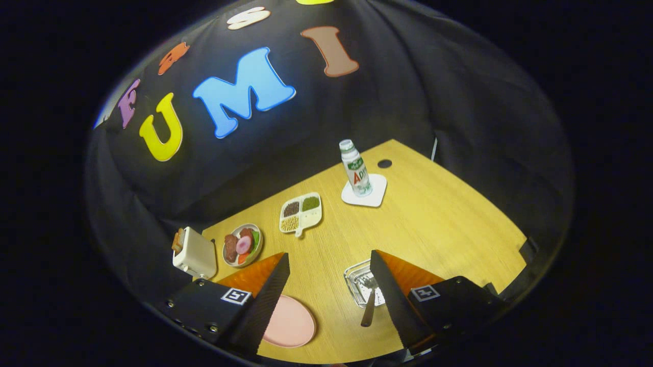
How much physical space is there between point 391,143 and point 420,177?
11.10 inches

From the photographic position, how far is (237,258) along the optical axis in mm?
456

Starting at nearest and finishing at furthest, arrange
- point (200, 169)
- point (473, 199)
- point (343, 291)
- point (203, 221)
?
point (343, 291)
point (473, 199)
point (200, 169)
point (203, 221)

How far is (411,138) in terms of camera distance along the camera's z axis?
0.67m

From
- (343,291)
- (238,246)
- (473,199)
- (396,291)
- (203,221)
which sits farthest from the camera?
(203,221)

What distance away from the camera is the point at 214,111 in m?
0.42

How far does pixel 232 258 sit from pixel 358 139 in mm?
705

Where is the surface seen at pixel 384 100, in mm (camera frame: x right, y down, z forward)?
(220, -418, 558)

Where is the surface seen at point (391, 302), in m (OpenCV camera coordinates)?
(0.040, 0.084, 0.080)

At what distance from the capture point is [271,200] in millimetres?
677

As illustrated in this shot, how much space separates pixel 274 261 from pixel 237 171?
1.967ft

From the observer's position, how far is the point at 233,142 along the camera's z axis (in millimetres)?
525

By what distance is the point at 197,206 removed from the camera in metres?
0.63

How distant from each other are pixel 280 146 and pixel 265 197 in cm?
27.7

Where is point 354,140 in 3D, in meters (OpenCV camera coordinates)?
(0.100, -0.235, 0.655)

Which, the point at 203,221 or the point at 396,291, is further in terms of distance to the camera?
the point at 203,221

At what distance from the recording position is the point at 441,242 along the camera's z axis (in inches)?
11.45

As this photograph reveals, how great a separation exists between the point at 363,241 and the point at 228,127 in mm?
608

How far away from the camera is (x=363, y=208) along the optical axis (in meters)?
0.46

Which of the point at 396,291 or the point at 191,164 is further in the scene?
the point at 191,164

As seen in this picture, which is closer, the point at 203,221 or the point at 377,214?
the point at 377,214

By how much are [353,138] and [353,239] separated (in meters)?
0.46

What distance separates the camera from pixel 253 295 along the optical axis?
2.73 inches
